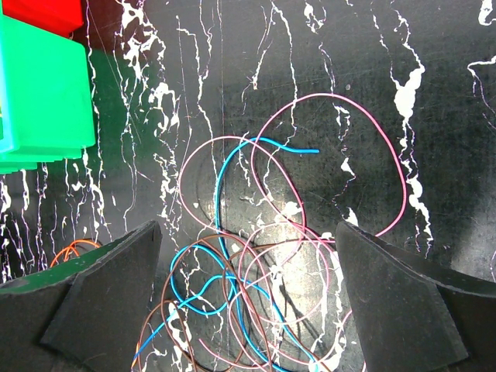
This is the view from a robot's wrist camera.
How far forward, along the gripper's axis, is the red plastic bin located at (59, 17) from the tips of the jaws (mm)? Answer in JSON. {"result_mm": 226}
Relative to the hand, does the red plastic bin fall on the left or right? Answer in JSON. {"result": "left"}
